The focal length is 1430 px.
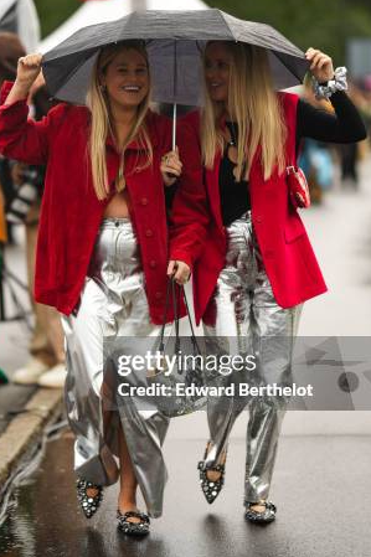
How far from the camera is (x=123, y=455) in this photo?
548 centimetres

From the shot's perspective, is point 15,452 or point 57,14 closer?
point 15,452

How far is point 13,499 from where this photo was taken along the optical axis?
6077 millimetres

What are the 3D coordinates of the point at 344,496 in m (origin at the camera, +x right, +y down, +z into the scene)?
(0.66, 0.91, 5.99)

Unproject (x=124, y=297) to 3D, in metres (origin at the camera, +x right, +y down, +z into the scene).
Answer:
(-0.23, 0.07, 5.37)

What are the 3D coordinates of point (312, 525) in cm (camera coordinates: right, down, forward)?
(49, 95, 557)

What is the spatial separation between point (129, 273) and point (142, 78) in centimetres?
73

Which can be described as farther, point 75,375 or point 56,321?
point 56,321

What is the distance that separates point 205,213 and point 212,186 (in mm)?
108

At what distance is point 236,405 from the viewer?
5500mm

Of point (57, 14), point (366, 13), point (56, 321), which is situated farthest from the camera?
point (366, 13)

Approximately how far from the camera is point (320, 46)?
59811mm

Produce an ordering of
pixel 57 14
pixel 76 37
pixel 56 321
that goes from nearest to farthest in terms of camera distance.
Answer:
pixel 76 37 < pixel 56 321 < pixel 57 14

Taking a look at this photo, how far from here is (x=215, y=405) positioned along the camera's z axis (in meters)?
5.48

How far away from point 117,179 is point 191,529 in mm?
1382

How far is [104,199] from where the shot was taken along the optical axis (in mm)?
5330

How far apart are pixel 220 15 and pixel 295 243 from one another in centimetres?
93

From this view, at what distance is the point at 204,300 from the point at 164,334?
0.21 meters

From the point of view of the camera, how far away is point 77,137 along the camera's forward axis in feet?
17.7

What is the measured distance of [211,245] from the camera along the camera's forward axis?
17.9 feet

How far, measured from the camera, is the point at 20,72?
5245 mm

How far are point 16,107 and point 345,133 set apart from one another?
1.26 metres
